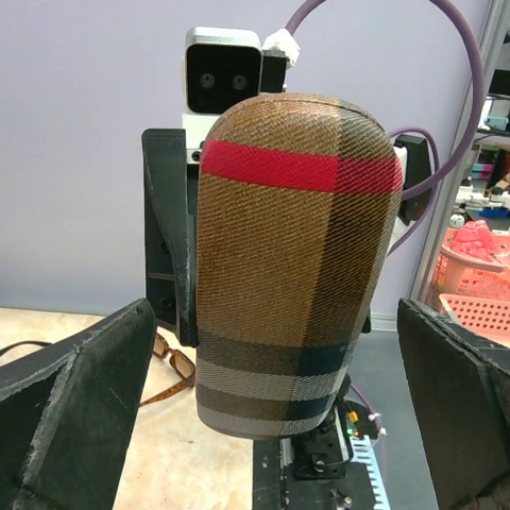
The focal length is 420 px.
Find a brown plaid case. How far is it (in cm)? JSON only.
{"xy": [302, 175], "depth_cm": 11.3}
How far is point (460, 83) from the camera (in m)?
0.71
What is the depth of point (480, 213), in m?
1.39
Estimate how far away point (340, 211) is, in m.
0.12
